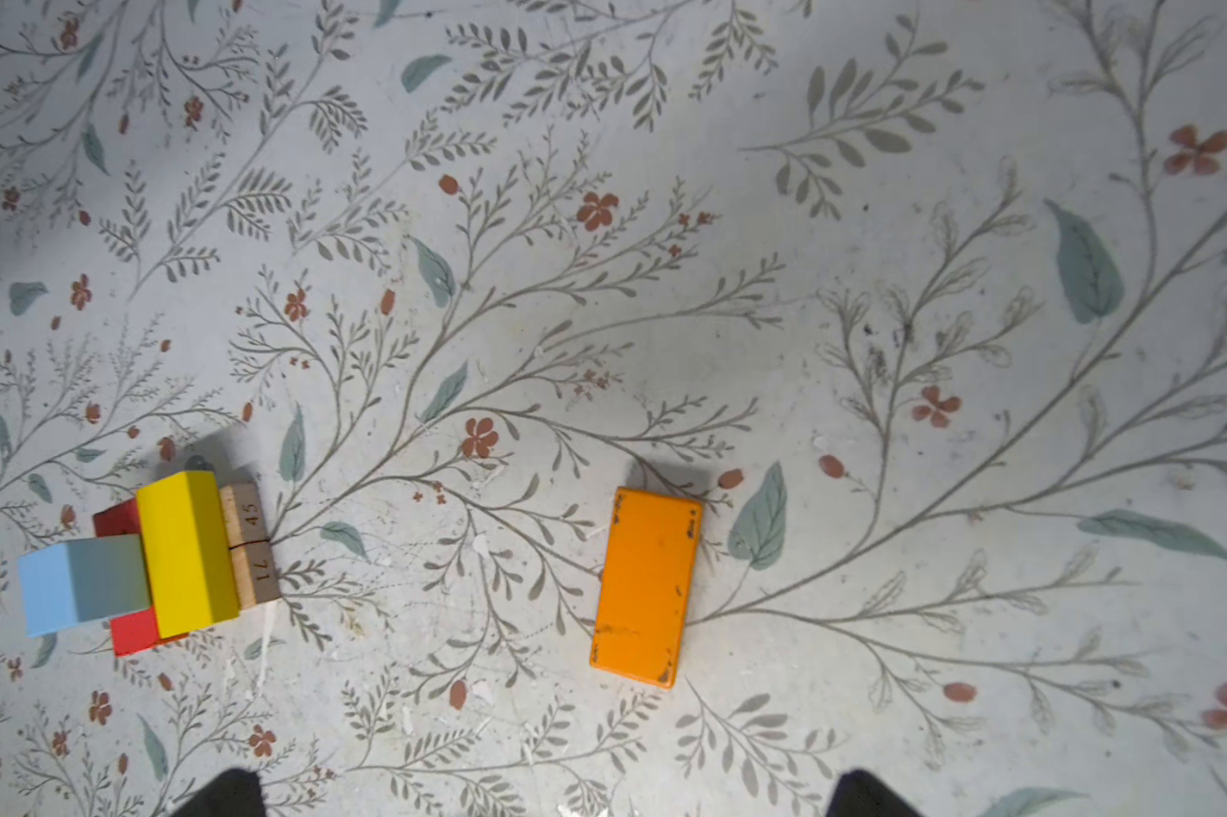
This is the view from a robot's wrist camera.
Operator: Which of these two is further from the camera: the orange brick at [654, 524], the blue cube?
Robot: The blue cube.
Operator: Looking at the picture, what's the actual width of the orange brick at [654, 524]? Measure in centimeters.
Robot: 2.8 cm.
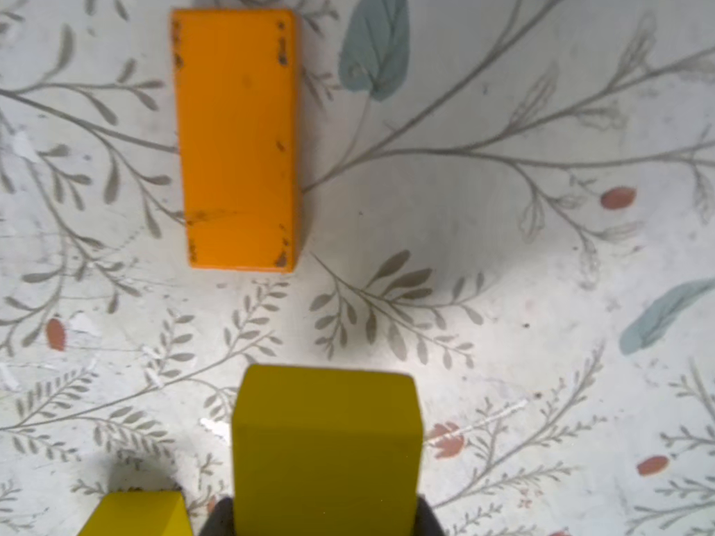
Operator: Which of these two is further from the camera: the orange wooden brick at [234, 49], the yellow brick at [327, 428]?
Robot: The orange wooden brick.
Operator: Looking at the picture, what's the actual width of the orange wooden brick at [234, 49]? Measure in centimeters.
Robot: 2.8 cm.
